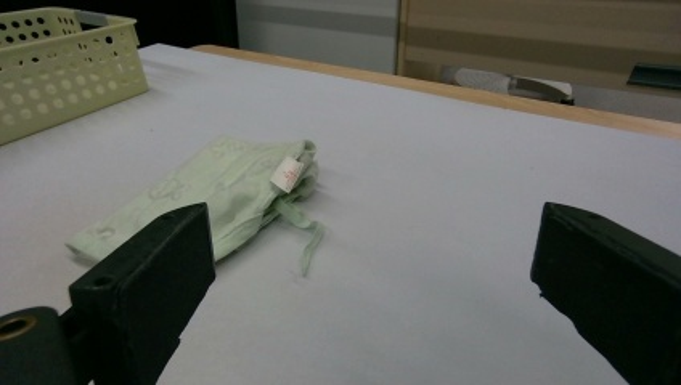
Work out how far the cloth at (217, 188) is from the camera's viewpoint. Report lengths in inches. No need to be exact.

Seen from the camera, the cloth at (217, 188) lies at a depth of 9 in.

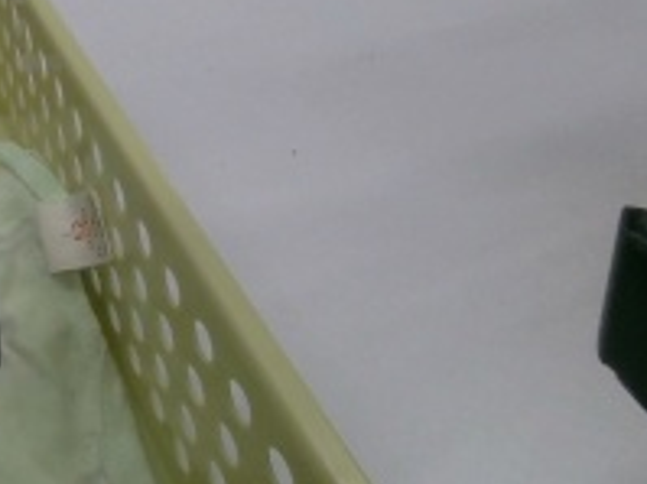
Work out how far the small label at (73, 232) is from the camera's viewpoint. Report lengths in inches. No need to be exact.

Seen from the camera, the small label at (73, 232) lies at a depth of 7 in.

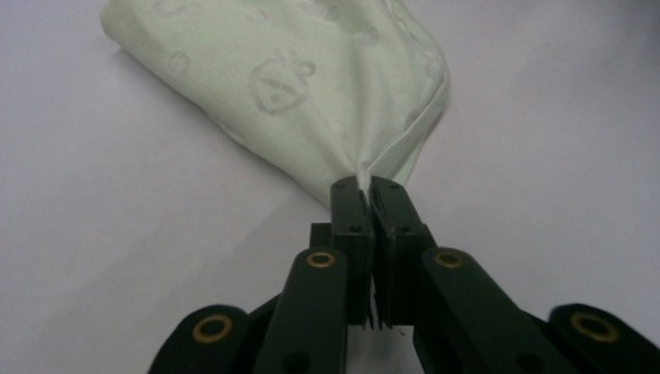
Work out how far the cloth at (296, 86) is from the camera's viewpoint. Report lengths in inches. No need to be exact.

Seen from the camera, the cloth at (296, 86) lies at a depth of 4 in.

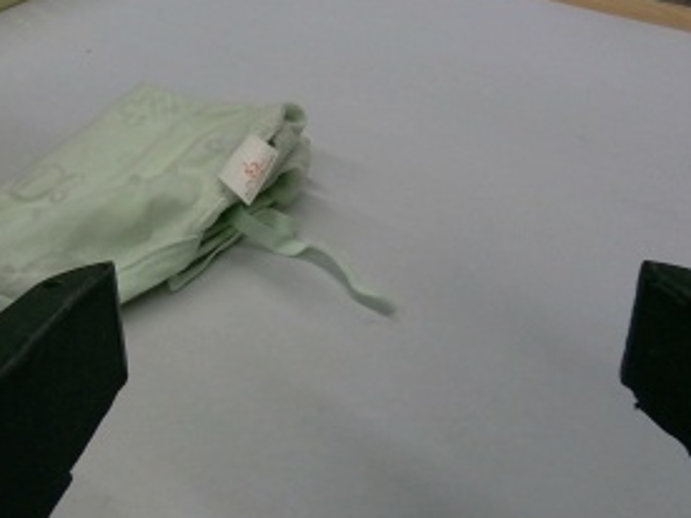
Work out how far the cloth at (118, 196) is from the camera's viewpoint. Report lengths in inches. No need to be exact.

Seen from the camera, the cloth at (118, 196) lies at a depth of 8 in.

